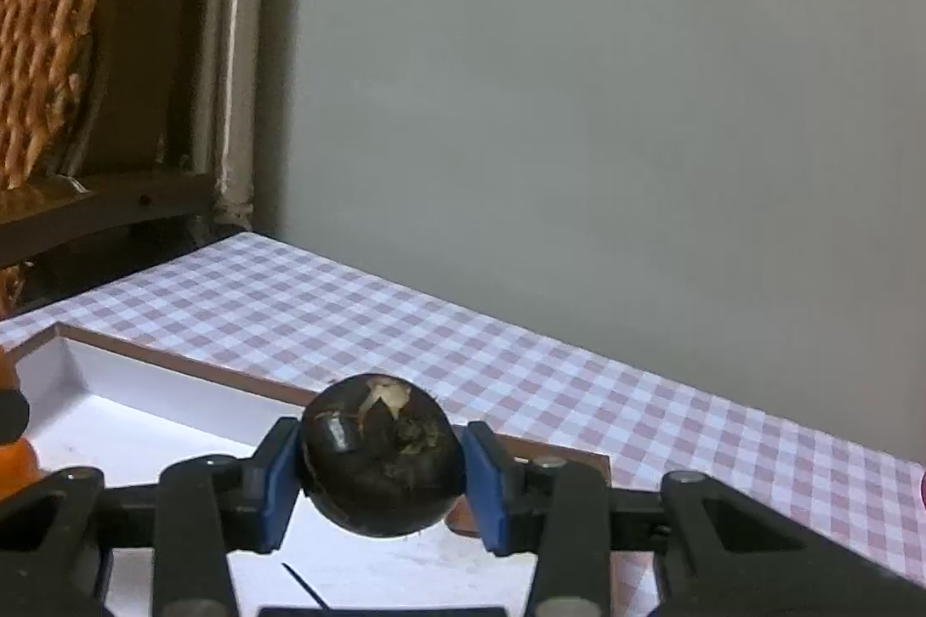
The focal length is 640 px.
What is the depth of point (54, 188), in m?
0.545
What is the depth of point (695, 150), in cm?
44.3
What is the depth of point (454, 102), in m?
0.560
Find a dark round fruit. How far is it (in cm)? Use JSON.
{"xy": [382, 461], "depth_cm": 12.8}
